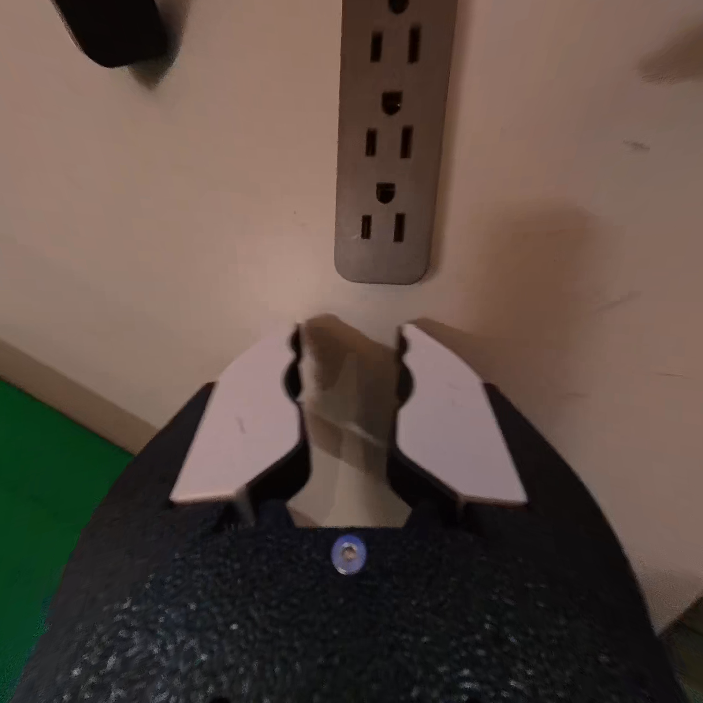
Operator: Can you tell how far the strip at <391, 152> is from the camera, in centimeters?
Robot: 10.9
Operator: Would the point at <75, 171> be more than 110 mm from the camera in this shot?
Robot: Yes
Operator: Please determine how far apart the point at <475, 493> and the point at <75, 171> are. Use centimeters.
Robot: 22.5
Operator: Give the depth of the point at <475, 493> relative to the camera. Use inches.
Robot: 2.4
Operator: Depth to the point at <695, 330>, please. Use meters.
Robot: 0.128
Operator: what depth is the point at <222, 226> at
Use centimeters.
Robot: 14.7
